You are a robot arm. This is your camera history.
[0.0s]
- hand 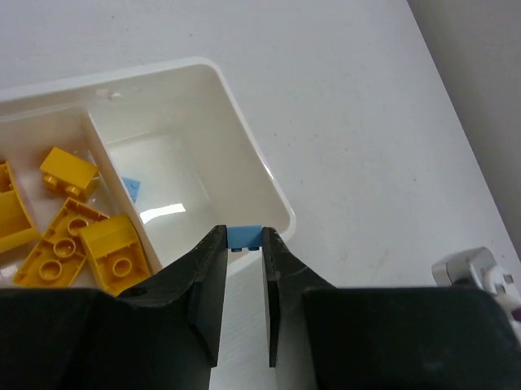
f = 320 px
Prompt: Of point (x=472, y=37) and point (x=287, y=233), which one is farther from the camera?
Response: point (x=472, y=37)

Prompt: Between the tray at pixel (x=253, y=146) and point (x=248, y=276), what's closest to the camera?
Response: the tray at pixel (x=253, y=146)

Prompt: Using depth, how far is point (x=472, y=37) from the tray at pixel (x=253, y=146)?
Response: 527 millimetres

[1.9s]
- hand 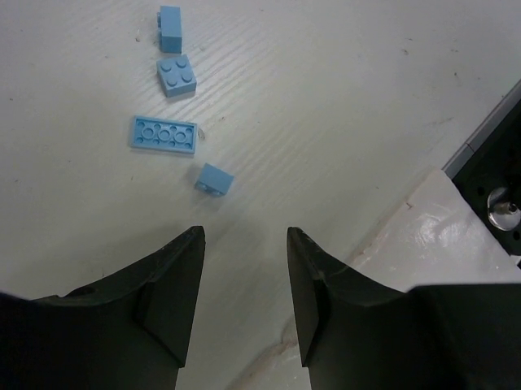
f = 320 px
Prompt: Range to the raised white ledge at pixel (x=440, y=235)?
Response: 200 millimetres

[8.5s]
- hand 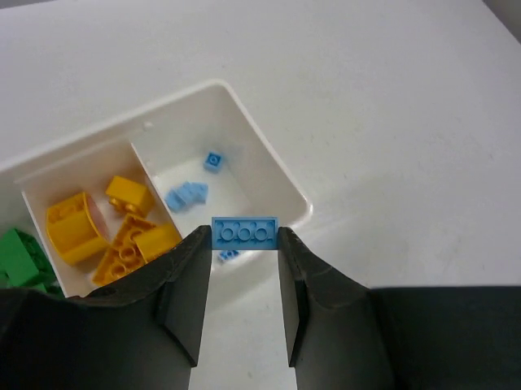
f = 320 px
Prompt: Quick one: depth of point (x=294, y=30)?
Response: 420 millimetres

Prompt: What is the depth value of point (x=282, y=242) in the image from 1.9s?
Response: 178 millimetres

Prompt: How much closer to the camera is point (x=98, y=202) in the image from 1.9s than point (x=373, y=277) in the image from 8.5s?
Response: 157 millimetres

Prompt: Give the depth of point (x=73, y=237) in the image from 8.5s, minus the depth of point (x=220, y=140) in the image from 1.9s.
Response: 66 millimetres

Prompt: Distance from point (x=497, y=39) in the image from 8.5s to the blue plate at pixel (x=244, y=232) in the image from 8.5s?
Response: 541 millimetres

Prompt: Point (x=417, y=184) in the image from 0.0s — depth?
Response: 446 millimetres

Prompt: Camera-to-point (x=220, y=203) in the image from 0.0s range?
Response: 284 millimetres

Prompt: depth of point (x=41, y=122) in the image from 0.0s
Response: 190 millimetres

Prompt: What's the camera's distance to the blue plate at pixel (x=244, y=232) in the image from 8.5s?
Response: 151 millimetres

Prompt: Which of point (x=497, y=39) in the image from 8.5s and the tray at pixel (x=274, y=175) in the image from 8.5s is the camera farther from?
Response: point (x=497, y=39) in the image from 8.5s

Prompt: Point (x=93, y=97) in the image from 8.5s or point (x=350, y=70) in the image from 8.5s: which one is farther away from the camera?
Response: point (x=350, y=70) in the image from 8.5s

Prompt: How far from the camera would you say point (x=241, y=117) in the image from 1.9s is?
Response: 178 millimetres

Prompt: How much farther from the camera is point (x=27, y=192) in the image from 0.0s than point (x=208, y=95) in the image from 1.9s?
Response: 56 millimetres

